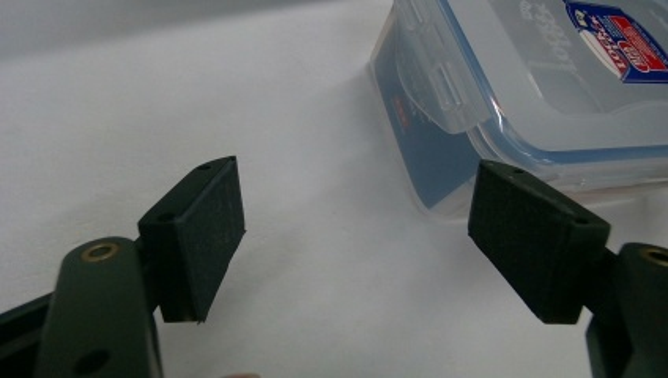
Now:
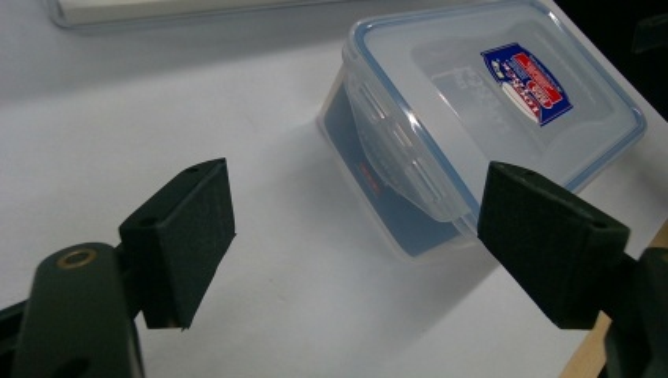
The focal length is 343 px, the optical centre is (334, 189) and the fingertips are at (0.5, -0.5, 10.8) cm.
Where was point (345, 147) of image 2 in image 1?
[385, 83]
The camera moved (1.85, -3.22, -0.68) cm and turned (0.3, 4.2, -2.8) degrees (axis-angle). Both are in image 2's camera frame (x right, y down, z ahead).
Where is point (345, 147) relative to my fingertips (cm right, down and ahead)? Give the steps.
Match in image 1: (385, 83)
Lens distortion: small
Without the rotation = (385, 83) rotated by (-0.3, -4.2, 2.8) degrees = (364, 88)
Disparity in y = 88 - 147 = -59 px
Pixels from centre = 88 - 189 = -101 px
Depth = (focal length · move down - pixels from centre · move ahead) / disparity = (343 · (-3.22) - (-101) · (-0.68)) / (-59) = (-1104.46 - 68.68) / (-59) = -1173.14 / (-59) = 19.9 cm
Right of the camera = (x - centre x) · depth / focal length = (345 - 334) · 19.9 / 343 = 0.6 cm
Down from the camera = (y - centre y) · depth / focal length = (147 - 189) · 19.9 / 343 = -2.4 cm
From the fingertips = (right, down, depth) - fingertips = (0.6, -2.4, 19.9) - (0.5, -0.5, 10.8) = (0.1, -1.9, 9.1) cm
Would closing now pinch that exact spot? no
